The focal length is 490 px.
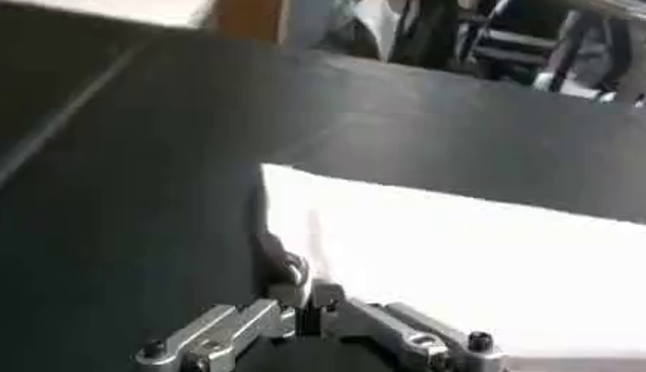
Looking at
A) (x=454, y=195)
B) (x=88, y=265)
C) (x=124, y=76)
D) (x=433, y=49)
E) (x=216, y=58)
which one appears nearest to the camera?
(x=88, y=265)

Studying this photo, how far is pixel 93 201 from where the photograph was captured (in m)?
0.250

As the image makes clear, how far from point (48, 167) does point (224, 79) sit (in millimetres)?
194

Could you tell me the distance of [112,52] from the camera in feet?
1.406

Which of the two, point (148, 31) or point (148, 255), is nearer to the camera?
point (148, 255)

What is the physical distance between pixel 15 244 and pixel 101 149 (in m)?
0.096

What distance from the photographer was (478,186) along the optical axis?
0.344 m

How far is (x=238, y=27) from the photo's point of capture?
3.615ft

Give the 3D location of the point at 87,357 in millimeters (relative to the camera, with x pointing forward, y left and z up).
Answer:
(173, 86, -63)

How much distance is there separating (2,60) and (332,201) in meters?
0.298

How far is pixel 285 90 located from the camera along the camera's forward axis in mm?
430

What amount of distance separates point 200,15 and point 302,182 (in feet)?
1.516

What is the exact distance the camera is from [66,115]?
32.0 cm

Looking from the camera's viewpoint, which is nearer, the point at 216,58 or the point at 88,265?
the point at 88,265

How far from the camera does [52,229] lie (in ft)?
0.737

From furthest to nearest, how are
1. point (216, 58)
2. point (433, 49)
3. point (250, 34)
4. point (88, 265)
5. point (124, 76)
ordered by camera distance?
point (433, 49), point (250, 34), point (216, 58), point (124, 76), point (88, 265)

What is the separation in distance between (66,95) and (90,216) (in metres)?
0.150

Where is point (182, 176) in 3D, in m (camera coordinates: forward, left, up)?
(0.286, 0.084, 0.006)

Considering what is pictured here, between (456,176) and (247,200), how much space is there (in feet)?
0.506

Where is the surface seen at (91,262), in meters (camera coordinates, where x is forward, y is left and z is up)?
(0.213, 0.104, -0.035)

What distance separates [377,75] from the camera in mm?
504

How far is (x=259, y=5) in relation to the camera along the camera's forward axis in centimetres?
103.1
